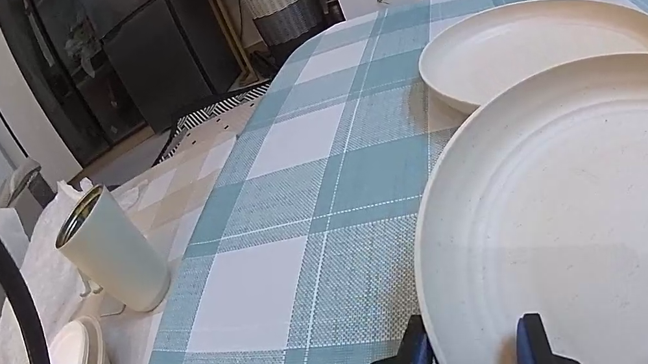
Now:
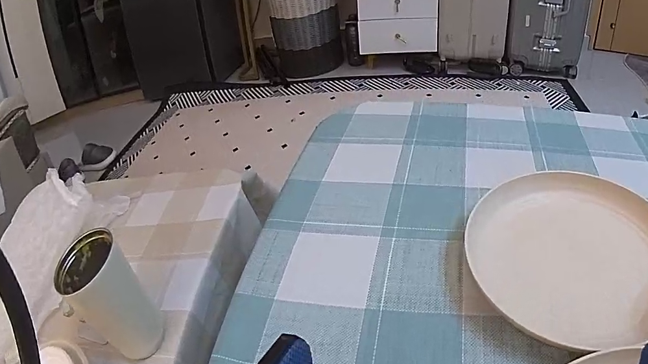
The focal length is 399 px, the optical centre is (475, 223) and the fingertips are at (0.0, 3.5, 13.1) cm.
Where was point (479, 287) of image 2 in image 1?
[438, 96]
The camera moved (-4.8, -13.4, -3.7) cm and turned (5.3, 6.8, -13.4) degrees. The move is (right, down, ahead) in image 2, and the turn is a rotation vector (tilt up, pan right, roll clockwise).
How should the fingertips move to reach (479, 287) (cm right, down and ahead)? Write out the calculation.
In image 1: (438, 96)
Lens distortion: small
With the camera's turn undone = (438, 96) rotated by (-5.3, -6.8, 13.4) degrees = (418, 123)
Disparity in y = 123 − 287 = -164 px
Pixels from centre = 123 − 223 = -100 px
Depth = (focal length × move down − pixels from centre × move ahead) / disparity = (399 × (-13.4) − (-100) × (-3.7)) / (-164) = (-5346.6 − 370) / (-164) = -5716.6 / (-164) = 34.9 cm
Right of the camera = (x − centre x) × depth / focal length = (479 − 475) × 34.9 / 399 = 0.3 cm
Down from the camera = (y − centre y) × depth / focal length = (287 − 223) × 34.9 / 399 = 5.6 cm
Offset = (right, down, depth) − fingertips = (0.3, 5.6, 34.9) − (0.0, 3.5, 13.1) = (0.3, 2.1, 21.8) cm
Would the fingertips close on that exact spot? no
